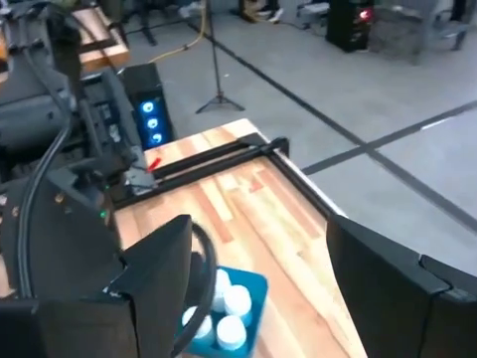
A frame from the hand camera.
The distance separating the white bottle cap located at (x=232, y=331) from the fingertips is 37.8 cm.
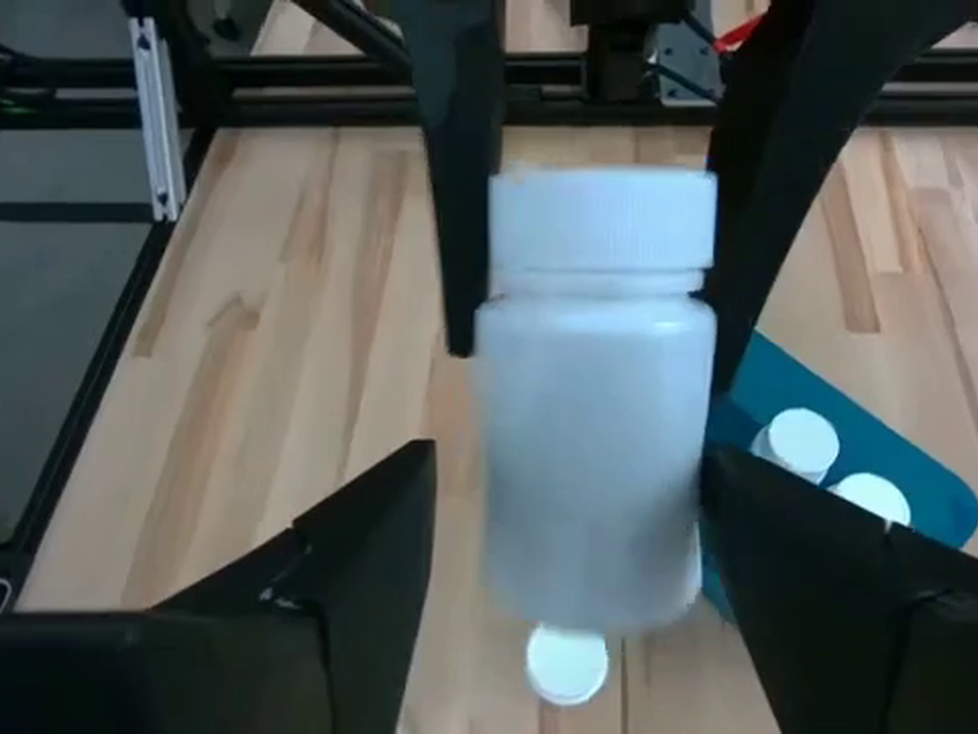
The distance separating the white pill bottle from the fingertips is 2.8 cm.
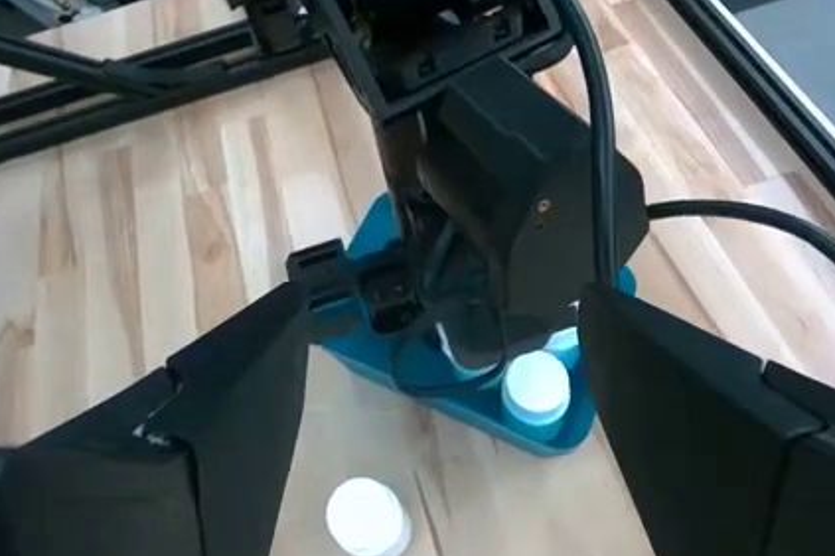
The distance separating the white bottle cap located at (x=533, y=387) from the fingertips is 28.0 cm.
